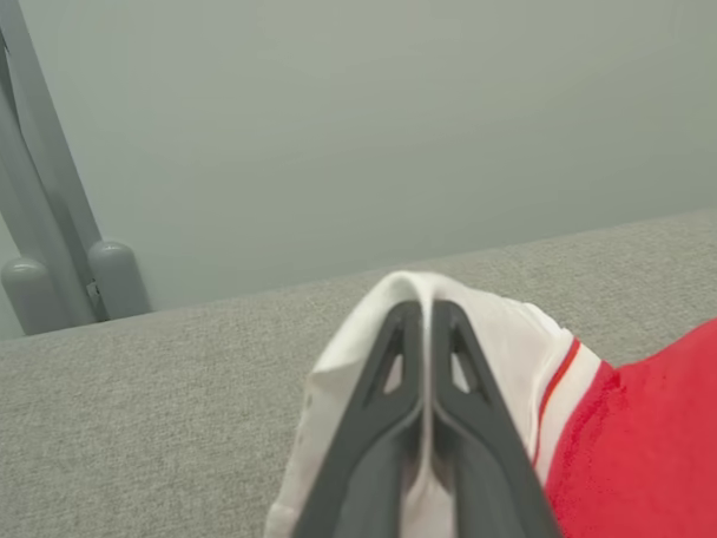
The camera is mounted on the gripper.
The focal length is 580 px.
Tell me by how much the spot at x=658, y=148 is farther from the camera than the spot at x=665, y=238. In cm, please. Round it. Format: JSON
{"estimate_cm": 35}

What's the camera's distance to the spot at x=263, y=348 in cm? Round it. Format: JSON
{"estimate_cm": 23}

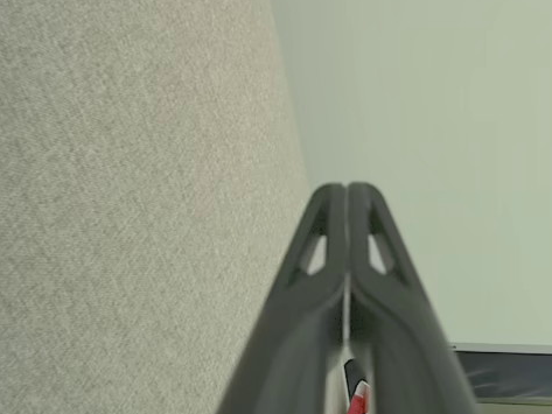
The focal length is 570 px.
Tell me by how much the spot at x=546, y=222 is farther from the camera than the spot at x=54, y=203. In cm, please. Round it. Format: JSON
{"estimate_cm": 69}

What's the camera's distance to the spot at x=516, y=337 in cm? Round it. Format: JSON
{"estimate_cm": 104}

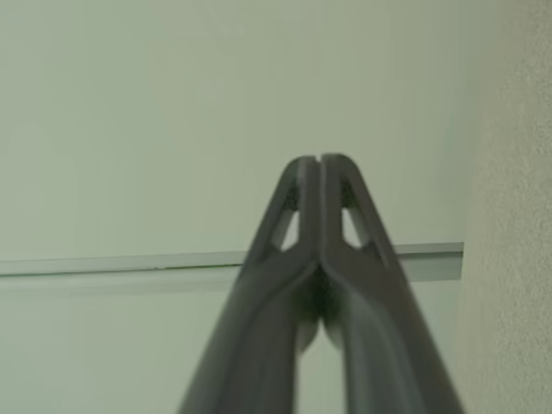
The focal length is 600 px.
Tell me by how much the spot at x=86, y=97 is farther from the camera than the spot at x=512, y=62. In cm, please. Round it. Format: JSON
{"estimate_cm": 28}

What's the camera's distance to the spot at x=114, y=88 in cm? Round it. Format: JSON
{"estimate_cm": 56}

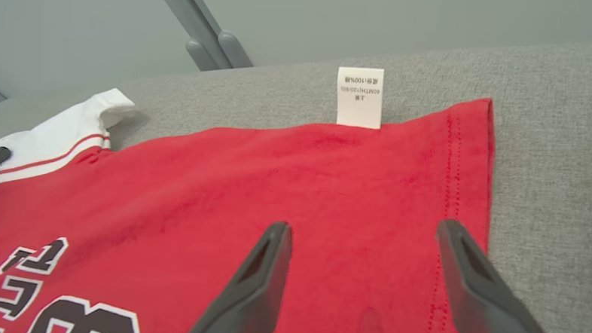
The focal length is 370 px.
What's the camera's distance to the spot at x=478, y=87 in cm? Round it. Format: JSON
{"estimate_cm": 20}

